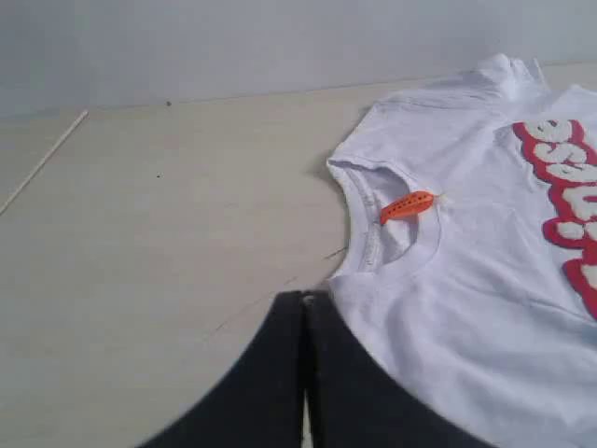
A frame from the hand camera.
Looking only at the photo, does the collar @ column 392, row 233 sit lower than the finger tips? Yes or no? No
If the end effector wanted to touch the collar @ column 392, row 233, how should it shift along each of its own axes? 3.1 inches to the right, 3.5 inches down, 10.1 inches forward
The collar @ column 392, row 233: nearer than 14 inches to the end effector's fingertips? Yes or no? Yes
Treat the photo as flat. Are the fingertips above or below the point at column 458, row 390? Above
